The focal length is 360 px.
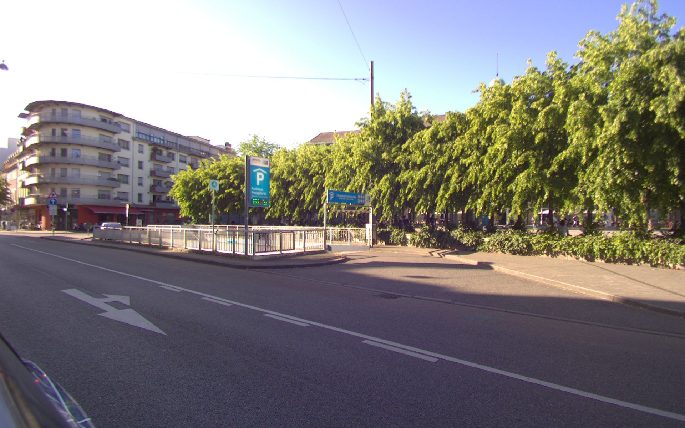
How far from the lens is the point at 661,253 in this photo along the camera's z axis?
10673mm

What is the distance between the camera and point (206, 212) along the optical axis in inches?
1333

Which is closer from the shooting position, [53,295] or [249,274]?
[53,295]

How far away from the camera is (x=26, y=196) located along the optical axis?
200 feet

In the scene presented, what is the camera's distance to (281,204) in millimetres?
29083

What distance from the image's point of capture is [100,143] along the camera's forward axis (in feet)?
176

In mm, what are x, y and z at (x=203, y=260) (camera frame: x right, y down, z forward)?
(-5235, 1820, 13982)

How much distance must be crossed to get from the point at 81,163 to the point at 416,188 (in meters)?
53.6

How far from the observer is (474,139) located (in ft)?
51.2

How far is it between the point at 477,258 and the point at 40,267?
15133 millimetres

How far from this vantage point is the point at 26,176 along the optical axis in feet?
201

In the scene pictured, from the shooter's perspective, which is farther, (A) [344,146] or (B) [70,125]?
(B) [70,125]

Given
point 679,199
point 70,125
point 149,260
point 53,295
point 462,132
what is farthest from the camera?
point 70,125

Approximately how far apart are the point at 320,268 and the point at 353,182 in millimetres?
11091

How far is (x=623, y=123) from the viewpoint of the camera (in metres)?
10.6

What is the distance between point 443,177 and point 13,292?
1537 cm

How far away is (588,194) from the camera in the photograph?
38.8 ft

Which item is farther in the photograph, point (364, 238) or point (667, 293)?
point (364, 238)

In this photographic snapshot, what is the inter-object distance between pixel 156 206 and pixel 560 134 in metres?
65.1

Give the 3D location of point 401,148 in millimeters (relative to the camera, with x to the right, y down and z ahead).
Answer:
(3518, -3408, 19402)

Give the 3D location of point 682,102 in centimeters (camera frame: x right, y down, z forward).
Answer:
(921, -287, 950)

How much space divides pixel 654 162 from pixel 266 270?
11.8m

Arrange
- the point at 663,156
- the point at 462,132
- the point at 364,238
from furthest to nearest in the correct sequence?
the point at 364,238, the point at 462,132, the point at 663,156
